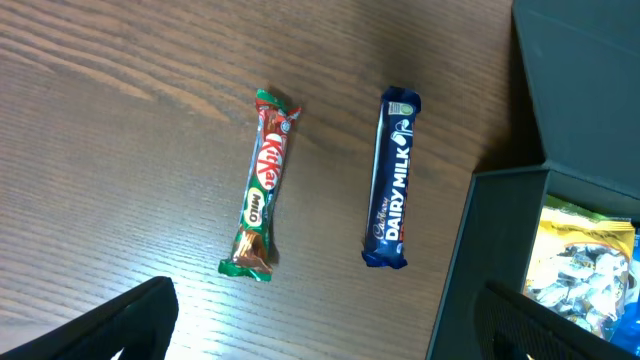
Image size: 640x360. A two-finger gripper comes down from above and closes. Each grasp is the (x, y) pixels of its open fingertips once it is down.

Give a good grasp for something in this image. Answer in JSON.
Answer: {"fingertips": [[234, 180], [291, 190]]}

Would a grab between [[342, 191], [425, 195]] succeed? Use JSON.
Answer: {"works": true}

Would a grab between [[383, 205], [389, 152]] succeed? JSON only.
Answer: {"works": false, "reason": "too_narrow"}

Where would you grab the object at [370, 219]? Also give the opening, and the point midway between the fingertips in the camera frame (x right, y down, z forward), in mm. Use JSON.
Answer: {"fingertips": [[360, 176], [411, 180]], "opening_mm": 44, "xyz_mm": [53, -1, 271]}

